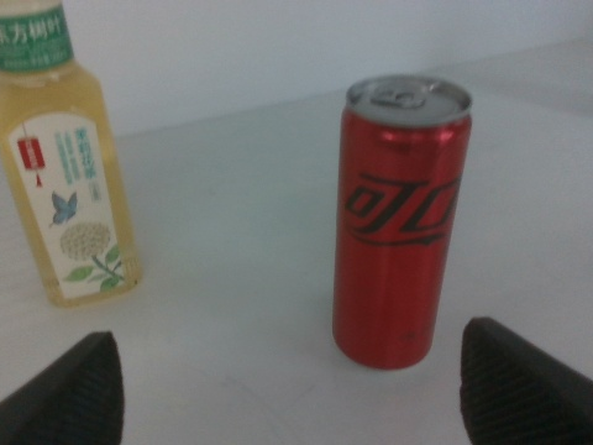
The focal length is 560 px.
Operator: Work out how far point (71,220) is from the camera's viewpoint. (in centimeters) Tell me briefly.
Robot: Point (71,220) sits about 32.8 centimeters away.
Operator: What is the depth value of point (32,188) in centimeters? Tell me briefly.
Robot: Maybe 30.8 centimeters.
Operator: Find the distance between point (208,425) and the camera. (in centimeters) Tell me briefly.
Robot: It's 28.1 centimeters away.
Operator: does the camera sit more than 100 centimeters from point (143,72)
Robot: no
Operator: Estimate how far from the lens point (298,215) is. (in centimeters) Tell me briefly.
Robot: Around 45.0 centimeters.
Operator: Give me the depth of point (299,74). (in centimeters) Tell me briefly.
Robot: Looks like 62.1 centimeters.
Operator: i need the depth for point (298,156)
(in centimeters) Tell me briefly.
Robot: Approximately 54.1 centimeters.
